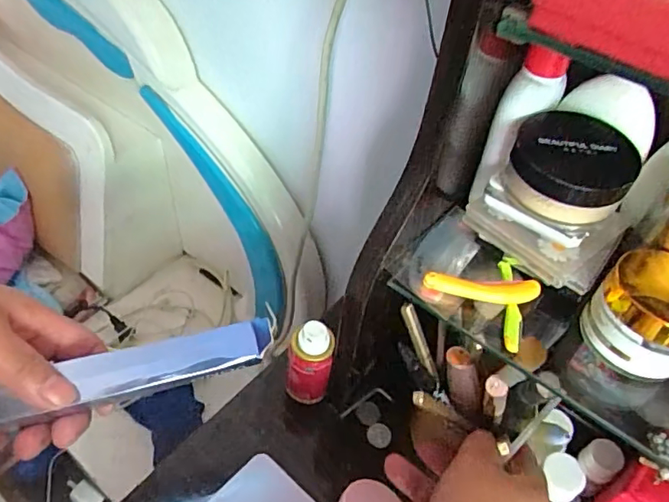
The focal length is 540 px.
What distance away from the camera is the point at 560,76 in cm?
30.4

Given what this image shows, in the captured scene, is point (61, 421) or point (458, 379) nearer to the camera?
point (61, 421)

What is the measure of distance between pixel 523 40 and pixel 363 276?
14.8 centimetres

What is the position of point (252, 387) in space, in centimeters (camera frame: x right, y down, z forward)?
(-6.6, 10.9, 43.1)

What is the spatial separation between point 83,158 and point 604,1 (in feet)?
2.238

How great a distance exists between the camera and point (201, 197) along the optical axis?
2.824ft

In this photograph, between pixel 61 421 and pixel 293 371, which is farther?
pixel 293 371

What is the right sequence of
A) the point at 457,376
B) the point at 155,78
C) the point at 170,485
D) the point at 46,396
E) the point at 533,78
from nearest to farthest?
the point at 46,396 < the point at 533,78 < the point at 457,376 < the point at 170,485 < the point at 155,78

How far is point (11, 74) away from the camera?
785 millimetres

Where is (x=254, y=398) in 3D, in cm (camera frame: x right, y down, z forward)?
(-6.3, 11.7, 42.7)

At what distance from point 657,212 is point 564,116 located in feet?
0.240

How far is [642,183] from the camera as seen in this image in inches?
12.46

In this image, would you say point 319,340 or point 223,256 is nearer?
point 319,340

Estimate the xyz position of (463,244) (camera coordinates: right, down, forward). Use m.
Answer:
(0.082, -0.004, 0.342)

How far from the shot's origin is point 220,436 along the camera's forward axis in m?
0.408

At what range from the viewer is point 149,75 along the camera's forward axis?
0.655 meters

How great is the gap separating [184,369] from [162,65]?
0.465 meters

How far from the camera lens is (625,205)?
32.2 centimetres

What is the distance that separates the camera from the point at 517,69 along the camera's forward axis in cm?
31.0

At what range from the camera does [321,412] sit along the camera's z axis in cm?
42.6

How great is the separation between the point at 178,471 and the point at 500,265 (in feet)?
0.866

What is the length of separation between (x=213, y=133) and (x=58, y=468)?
0.553 metres

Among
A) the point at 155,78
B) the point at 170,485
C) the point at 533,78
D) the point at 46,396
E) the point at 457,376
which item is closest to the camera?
the point at 46,396
